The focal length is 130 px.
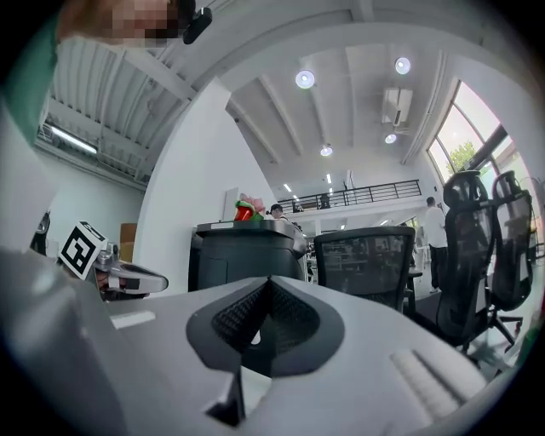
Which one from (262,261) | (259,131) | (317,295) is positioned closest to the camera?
(317,295)

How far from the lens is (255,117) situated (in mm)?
4213

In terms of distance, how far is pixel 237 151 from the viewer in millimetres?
2439

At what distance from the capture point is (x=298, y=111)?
3974 mm

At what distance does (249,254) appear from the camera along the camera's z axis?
1.740 feet

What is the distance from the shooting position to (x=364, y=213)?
4.22 metres

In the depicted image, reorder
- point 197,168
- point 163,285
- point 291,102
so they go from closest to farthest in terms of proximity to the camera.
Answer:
point 163,285 → point 197,168 → point 291,102

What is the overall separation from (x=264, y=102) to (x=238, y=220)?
503.4cm

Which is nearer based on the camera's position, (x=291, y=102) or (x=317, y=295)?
(x=317, y=295)

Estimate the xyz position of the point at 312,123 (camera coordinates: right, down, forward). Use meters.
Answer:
(1.634, -3.554, 4.362)

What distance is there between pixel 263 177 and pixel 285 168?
3.41m

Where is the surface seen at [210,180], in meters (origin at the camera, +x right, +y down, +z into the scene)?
(-0.893, -0.493, 1.757)

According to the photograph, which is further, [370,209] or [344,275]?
[370,209]

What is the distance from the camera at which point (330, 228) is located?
5.63 metres

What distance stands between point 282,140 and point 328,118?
2.10m

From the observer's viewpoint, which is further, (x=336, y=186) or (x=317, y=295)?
(x=336, y=186)

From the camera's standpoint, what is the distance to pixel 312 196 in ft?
18.84

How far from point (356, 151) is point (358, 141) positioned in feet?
1.42

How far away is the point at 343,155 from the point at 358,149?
782 mm

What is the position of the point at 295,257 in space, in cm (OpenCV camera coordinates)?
(10.8, 19.6, 55.1)

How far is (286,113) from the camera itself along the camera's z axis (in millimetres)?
4070

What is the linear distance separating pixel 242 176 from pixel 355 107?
15.302ft

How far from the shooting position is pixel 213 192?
5.879ft
